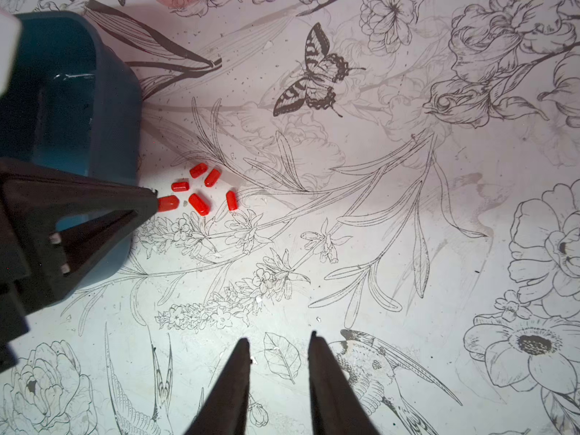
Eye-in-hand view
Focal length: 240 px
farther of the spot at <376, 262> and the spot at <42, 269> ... spot at <376, 262>
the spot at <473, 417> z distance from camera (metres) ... 0.21
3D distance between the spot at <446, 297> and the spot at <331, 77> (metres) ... 0.21
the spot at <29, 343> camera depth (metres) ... 0.29
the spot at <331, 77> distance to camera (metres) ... 0.23
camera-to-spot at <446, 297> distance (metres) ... 0.22
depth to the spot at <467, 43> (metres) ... 0.22
